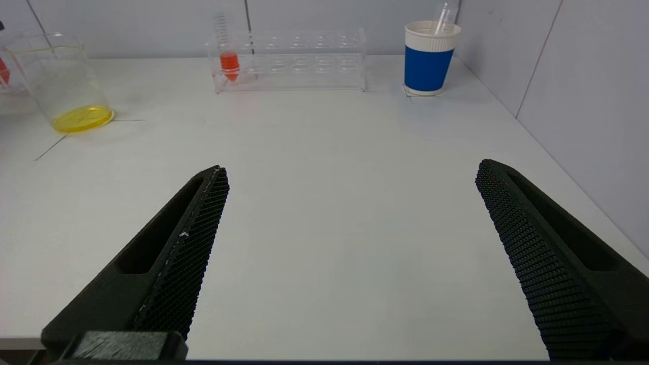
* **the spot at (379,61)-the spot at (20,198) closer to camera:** the spot at (20,198)
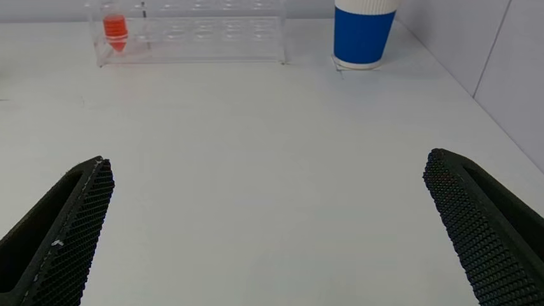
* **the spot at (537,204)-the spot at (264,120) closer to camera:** the spot at (537,204)
